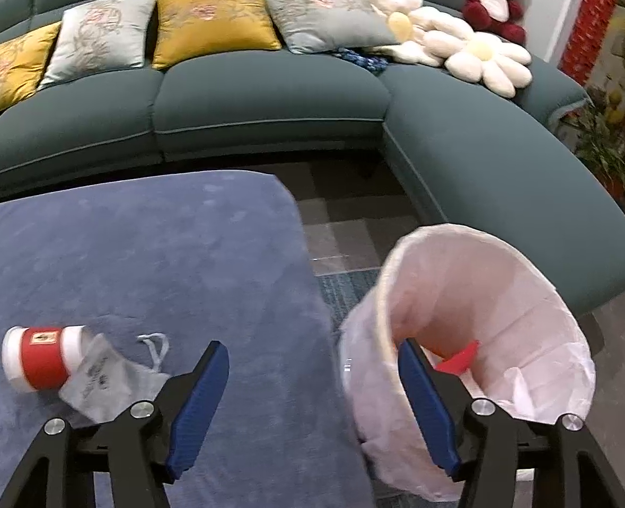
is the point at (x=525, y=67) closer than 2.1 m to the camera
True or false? true
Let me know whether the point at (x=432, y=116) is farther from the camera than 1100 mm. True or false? false
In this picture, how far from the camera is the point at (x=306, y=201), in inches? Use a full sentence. In this image, the depth of the point at (x=306, y=201) is roughly 43.3 in.
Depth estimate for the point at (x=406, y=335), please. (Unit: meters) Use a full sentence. The range from the camera to the point at (x=406, y=335) is 0.416 m.
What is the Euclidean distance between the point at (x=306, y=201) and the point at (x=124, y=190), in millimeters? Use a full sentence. A string stretched from the point at (x=306, y=201) to the point at (x=124, y=190) would measure 734 mm.
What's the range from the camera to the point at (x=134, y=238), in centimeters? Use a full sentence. The point at (x=134, y=238) has a depth from the camera of 36.5 cm.
